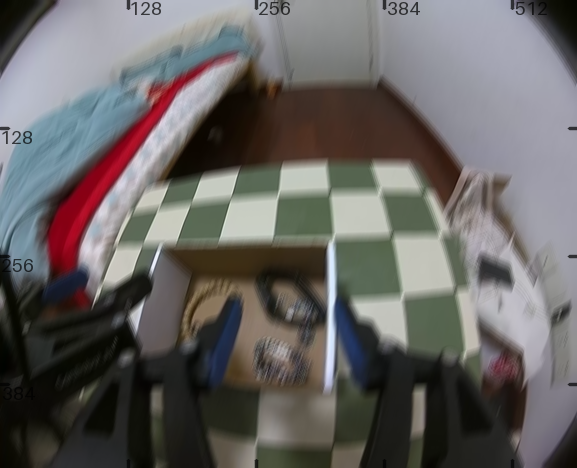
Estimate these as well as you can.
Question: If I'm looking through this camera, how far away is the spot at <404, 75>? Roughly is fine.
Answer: 1129 mm

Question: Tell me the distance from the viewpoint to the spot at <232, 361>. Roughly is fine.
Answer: 209 mm

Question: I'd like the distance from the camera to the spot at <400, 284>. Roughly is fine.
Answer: 230 mm

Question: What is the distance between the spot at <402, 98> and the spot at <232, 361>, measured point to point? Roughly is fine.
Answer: 1947 mm

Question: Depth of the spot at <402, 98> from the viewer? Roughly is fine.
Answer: 1299 mm

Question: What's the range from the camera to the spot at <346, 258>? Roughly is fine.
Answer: 258 mm

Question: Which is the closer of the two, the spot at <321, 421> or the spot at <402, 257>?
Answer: the spot at <321, 421>

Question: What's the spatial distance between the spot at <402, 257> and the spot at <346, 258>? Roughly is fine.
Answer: 73 mm

